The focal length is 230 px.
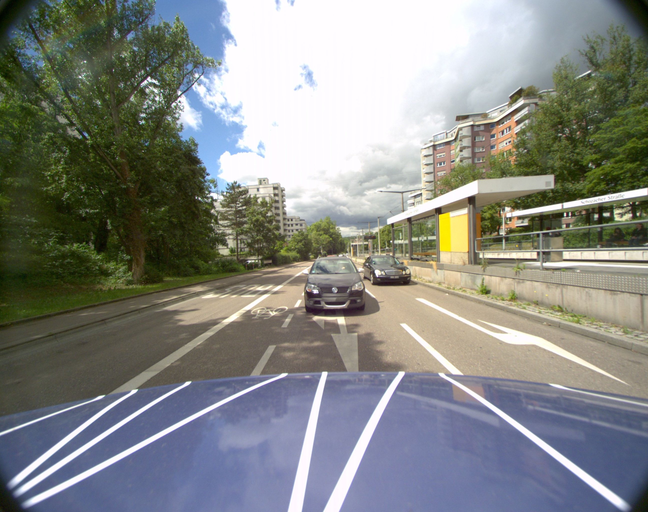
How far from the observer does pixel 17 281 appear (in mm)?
9660

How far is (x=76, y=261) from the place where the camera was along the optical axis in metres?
12.1

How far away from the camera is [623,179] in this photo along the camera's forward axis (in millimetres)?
22643

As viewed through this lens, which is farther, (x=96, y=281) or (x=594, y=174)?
(x=594, y=174)

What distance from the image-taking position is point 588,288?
424 cm

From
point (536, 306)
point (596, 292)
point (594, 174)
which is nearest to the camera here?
point (596, 292)

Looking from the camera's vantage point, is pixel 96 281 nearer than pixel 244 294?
No

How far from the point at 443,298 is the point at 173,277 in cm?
1906

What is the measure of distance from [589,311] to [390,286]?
7.30 metres

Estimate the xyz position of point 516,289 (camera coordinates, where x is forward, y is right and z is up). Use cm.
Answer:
(588, 495, -81)

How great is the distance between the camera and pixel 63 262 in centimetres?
1156

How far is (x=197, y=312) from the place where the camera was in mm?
7164

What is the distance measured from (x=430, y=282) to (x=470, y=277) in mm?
3148

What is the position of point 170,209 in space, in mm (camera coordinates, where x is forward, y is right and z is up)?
(13448, -9131, 2871)

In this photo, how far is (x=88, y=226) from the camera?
17.3m

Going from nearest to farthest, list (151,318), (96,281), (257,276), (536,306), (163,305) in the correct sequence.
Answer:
(536,306), (151,318), (163,305), (96,281), (257,276)

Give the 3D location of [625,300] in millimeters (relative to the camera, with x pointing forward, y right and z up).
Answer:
(3688, 4858, -681)

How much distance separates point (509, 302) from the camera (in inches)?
235

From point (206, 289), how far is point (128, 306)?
3.99 meters

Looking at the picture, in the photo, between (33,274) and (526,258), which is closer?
(526,258)

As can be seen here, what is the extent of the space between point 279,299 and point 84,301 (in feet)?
23.1

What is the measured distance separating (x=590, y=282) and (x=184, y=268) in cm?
2566

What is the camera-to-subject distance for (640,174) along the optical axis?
71.3 feet
